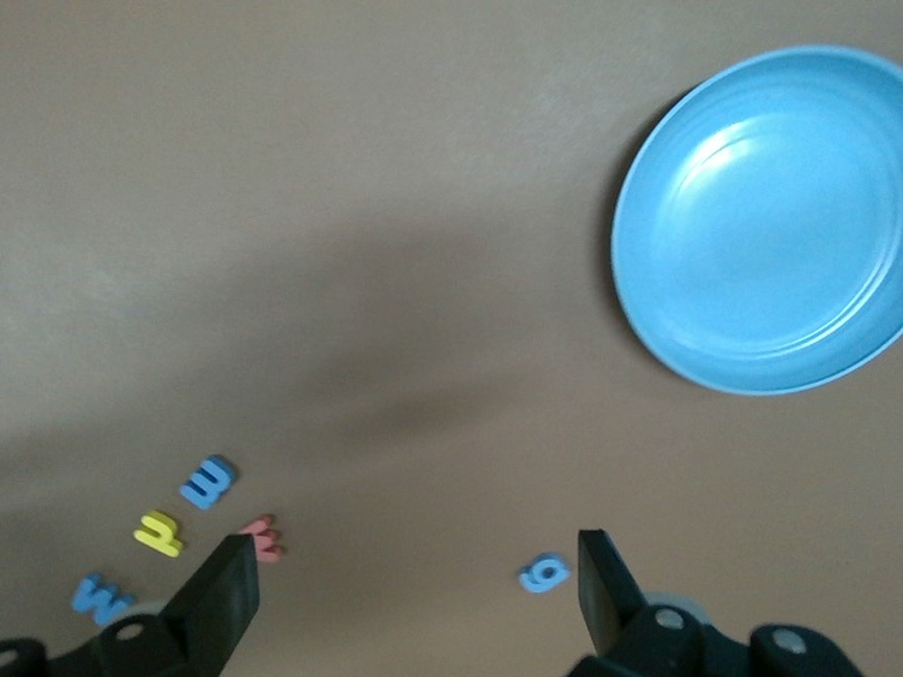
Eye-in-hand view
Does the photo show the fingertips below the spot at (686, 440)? yes
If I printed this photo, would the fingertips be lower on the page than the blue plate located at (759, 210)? yes
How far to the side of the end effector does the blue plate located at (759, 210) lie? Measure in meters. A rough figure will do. right 0.20 m
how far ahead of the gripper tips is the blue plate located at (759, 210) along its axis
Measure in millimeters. 176 mm
